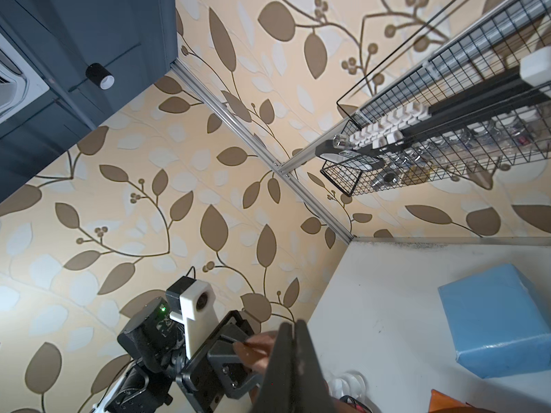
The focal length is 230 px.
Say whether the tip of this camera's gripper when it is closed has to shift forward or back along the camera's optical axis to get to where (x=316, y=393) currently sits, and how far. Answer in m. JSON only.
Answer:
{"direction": "back", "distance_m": 0.034}

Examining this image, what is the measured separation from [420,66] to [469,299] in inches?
15.39

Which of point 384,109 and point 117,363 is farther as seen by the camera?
point 117,363

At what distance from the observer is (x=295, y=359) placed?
74 mm

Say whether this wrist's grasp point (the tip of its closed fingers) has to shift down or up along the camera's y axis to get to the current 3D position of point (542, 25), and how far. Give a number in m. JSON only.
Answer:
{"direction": "up", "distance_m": 0.238}

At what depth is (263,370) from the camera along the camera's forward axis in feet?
0.871

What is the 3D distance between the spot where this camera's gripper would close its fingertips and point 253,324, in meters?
0.892

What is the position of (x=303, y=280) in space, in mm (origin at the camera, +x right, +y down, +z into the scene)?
(124, 292, 987)

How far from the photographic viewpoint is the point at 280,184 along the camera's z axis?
0.997m

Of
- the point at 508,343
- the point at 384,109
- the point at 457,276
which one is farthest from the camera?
the point at 457,276

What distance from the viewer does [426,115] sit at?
24.1cm

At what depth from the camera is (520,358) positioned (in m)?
0.326

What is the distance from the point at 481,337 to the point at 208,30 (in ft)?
2.869

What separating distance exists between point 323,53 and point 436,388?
65.8 cm

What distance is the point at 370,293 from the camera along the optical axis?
720mm

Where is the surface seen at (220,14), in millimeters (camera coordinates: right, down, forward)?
(-133, -440, 569)

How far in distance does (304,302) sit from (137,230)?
0.679 m

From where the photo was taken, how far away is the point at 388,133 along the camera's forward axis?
0.290m

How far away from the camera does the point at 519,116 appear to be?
0.215 meters

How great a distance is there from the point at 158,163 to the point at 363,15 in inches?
29.87

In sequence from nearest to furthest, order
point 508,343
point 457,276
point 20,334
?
1. point 508,343
2. point 457,276
3. point 20,334

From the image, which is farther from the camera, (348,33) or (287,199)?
(287,199)

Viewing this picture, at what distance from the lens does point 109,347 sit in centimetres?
76.1

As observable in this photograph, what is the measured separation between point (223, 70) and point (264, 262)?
65.2cm

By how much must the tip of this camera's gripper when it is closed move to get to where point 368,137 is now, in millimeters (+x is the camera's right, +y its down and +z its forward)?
(125, -139, 221)

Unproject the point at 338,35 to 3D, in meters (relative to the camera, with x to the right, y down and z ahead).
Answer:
(0.117, -0.297, 0.417)

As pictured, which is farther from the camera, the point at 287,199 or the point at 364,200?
the point at 287,199
